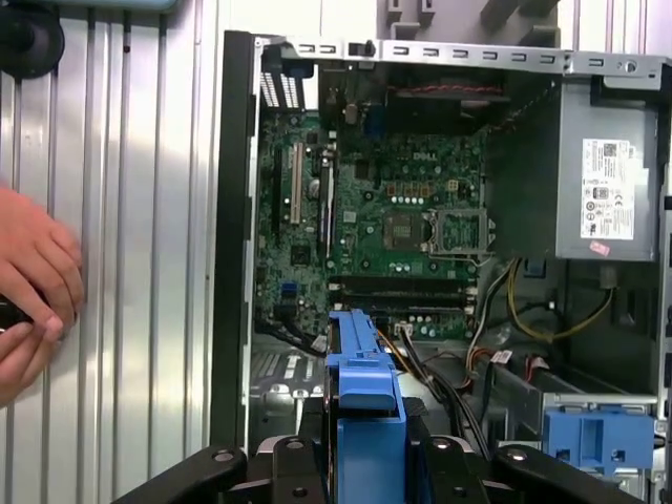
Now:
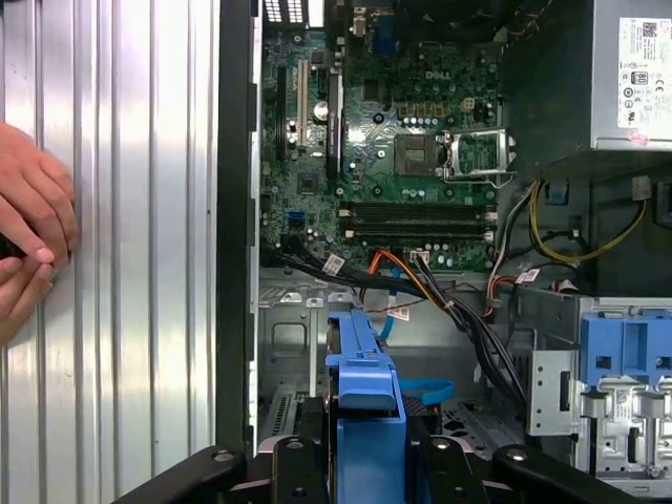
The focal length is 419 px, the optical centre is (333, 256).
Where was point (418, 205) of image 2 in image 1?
[404, 278]
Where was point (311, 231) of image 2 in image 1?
[302, 302]
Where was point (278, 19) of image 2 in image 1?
[276, 104]
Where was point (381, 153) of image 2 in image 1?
[370, 229]
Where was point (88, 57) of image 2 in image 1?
[98, 131]
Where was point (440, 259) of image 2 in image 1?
[423, 330]
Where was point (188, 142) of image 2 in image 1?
[189, 212]
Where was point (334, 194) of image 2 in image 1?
[325, 267]
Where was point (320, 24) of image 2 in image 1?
[315, 107]
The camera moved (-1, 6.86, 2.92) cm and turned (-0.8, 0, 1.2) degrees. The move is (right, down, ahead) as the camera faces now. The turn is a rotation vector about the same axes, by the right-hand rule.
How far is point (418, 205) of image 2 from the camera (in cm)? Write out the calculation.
Match in image 1: (404, 278)
Lens distortion: small
With the camera's turn undone = (404, 278) rotated by (0.8, 0, -1.2) degrees = (404, 271)
Shift in y = 271 - 205 = 66 px
Pixels from centre = 271 - 256 = 15 px
Depth = (focal length × move down - pixels from centre × move ahead) / shift = (419 × 6.86 - 15 × 2.92) / 66 = (2874.34 - 43.8) / 66 = 2830.54 / 66 = 42.9 cm
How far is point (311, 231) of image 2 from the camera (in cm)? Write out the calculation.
Match in image 1: (302, 302)
Lens distortion: small
With the camera's turn undone = (302, 302) rotated by (0.8, 0, -1.2) degrees = (303, 297)
Shift in y = 297 - 231 = 66 px
Pixels from centre = 297 - 256 = 41 px
Depth = (focal length × move down - pixels from centre × move ahead) / shift = (419 × 6.86 - 41 × 2.92) / 66 = (2874.34 - 119.72) / 66 = 2754.62 / 66 = 41.7 cm
